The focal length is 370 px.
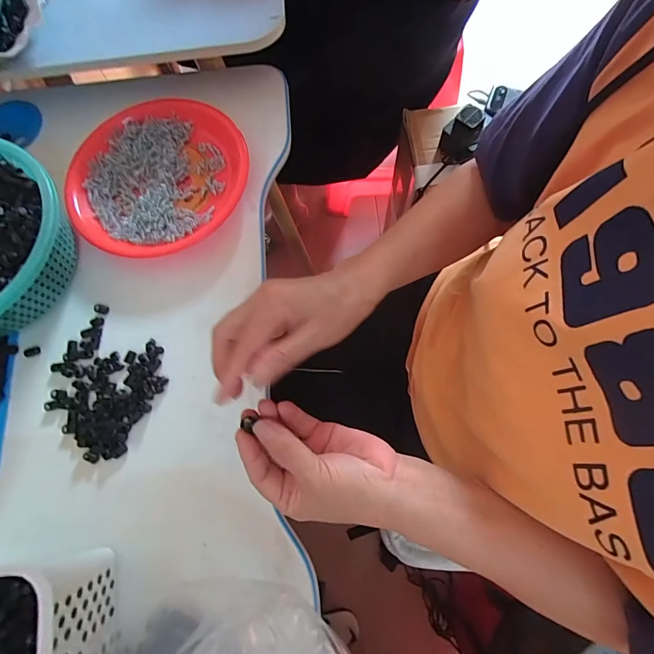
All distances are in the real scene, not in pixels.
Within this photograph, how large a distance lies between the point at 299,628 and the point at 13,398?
40.1cm

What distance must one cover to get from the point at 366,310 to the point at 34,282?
36.3 cm

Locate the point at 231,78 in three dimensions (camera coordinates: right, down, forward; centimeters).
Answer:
(-14.2, -37.0, 55.2)

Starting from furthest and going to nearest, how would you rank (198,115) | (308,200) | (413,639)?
(308,200) → (413,639) → (198,115)

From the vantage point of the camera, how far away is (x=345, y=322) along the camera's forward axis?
0.278 m

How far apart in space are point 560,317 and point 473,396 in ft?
0.392

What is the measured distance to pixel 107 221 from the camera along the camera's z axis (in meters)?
0.477

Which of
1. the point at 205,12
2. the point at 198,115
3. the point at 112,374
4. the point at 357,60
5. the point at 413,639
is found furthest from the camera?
the point at 413,639

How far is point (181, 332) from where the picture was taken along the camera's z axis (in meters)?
0.438

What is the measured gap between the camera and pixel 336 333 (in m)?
0.276

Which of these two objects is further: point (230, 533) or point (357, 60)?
point (357, 60)

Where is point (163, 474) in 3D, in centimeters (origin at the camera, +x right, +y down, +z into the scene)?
(-17.5, 15.8, 39.8)

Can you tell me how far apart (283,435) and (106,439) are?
0.843 ft

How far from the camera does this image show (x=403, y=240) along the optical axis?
332 millimetres

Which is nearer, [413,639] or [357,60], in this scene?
[357,60]

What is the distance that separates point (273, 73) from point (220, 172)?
19.4 cm

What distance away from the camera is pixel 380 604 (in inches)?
35.58

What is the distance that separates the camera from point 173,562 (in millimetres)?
364

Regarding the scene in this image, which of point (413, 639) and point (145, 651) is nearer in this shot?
point (145, 651)

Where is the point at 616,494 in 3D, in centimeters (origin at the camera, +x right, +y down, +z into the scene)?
(15.1, 8.7, 19.3)

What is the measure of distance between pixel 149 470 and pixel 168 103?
1.545 feet

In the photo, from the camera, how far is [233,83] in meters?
0.558

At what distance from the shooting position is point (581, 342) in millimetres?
201
